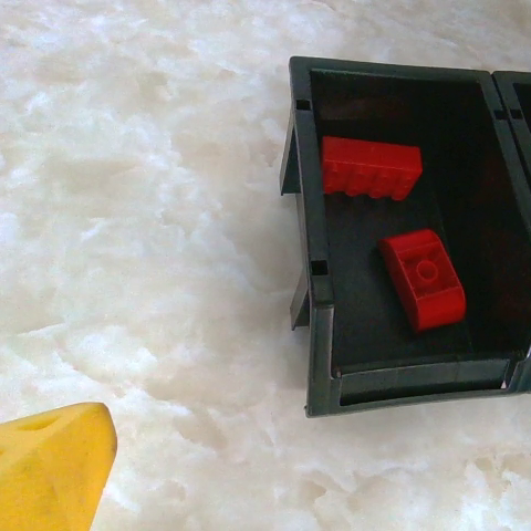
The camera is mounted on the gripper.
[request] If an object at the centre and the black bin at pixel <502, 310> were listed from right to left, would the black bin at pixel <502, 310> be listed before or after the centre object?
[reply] before
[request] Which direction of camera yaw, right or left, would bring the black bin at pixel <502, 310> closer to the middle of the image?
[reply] right
